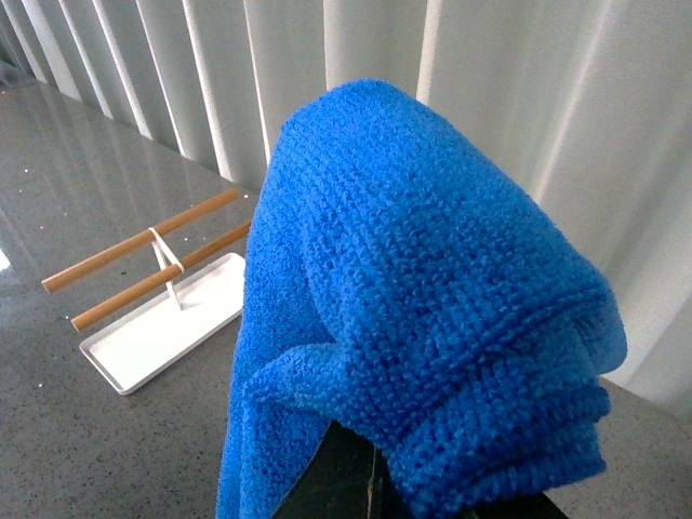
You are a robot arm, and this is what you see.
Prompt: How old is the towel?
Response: I can't tell its age from the photo.

Prompt: The point at 527,368 and the point at 11,101: which one is nearer to the camera?
Response: the point at 527,368

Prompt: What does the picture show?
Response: A blue towel hangs bunched up close to the camera, over a speckled grey surface with a white stand holding two wooden rods and a pale curtain behind.

